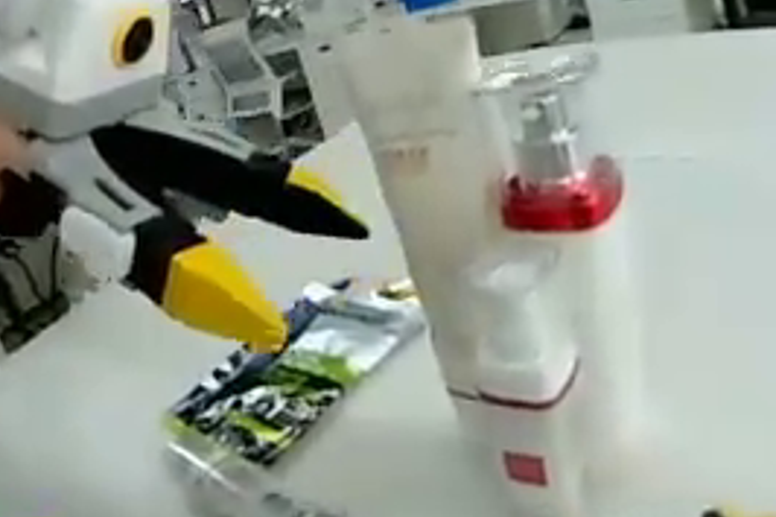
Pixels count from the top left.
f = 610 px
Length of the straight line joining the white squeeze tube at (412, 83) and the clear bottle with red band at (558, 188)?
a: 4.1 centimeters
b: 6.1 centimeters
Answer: b
